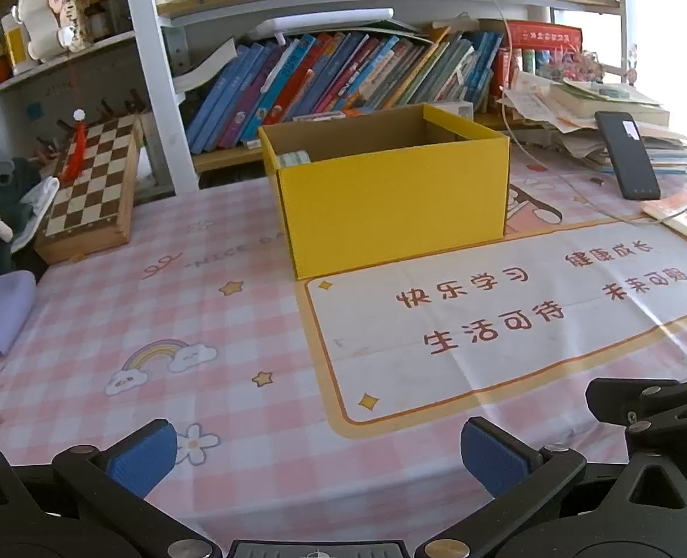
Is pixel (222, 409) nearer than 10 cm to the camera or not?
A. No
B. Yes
A
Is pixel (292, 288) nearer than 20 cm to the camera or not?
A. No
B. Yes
A
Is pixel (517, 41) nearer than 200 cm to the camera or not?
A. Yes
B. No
A
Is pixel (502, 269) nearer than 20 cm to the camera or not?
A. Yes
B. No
B
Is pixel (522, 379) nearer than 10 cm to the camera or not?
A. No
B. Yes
A
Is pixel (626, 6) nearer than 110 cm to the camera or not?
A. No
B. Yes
B
